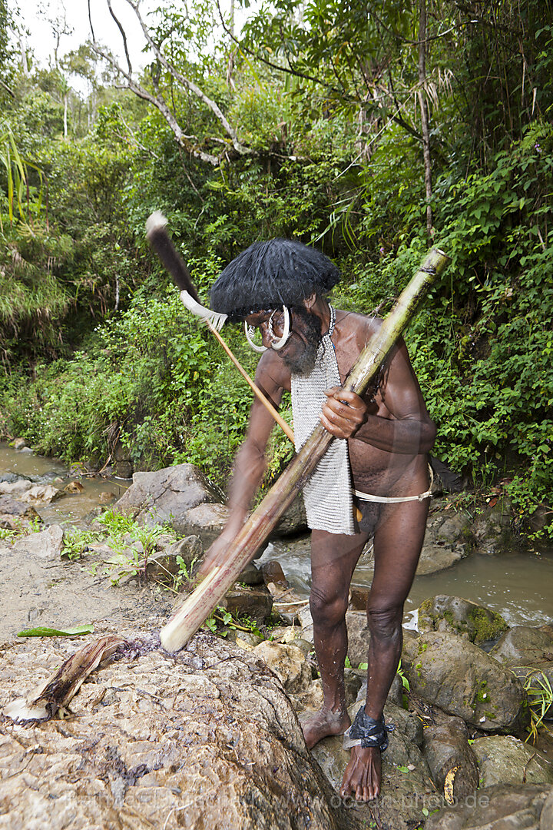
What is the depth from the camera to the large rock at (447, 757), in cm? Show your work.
Edge pixels: (441, 721), (464, 798)
Physical span across the view ≈ 32.1 cm
Span in the image = √((464 − 441)² + (798 − 721)²) = 80 px
Focal length ≈ 500 px
Depth = focal length × physical span / span in the image = 500 × 32.1 / 80 = 200.6 cm
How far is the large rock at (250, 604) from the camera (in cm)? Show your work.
Edge pixels: (222, 597), (271, 611)
Physical span across the view ≈ 31.6 cm
Span in the image = √((271 − 222)² + (611 − 597)²) = 51 px
Depth = focal length × physical span / span in the image = 500 × 31.6 / 51 = 309.8 cm
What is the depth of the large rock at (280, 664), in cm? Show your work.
Edge pixels: (264, 641), (307, 691)
Physical span across the view ≈ 31.5 cm
Span in the image = √((307 − 264)² + (691 − 641)²) = 66 px
Depth = focal length × physical span / span in the image = 500 × 31.5 / 66 = 238.6 cm
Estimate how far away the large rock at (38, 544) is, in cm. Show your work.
Edge pixels: (13, 546), (63, 546)
Physical span across the view ≈ 36.2 cm
Span in the image = 63 − 13 = 50 px
Depth = focal length × physical span / span in the image = 500 × 36.2 / 50 = 362.0 cm
